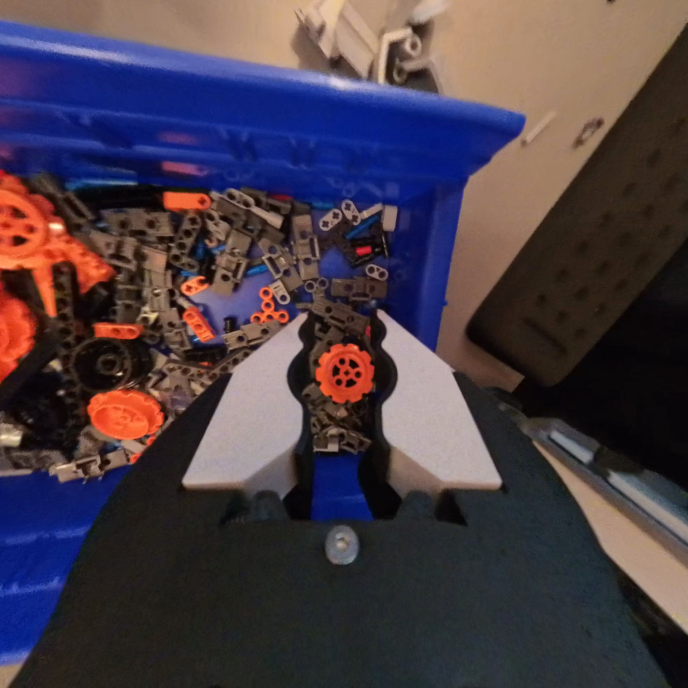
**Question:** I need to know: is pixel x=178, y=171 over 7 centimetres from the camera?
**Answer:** yes

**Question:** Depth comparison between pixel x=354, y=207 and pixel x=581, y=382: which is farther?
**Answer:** Measured from the camera, the farther of pixel x=354, y=207 and pixel x=581, y=382 is pixel x=581, y=382.

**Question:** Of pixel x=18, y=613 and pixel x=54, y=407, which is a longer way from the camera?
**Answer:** Between pixel x=18, y=613 and pixel x=54, y=407, the one lying at greater depth is pixel x=54, y=407.

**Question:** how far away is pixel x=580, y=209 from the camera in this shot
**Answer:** The camera's distance to pixel x=580, y=209 comes out to 19.3 centimetres.

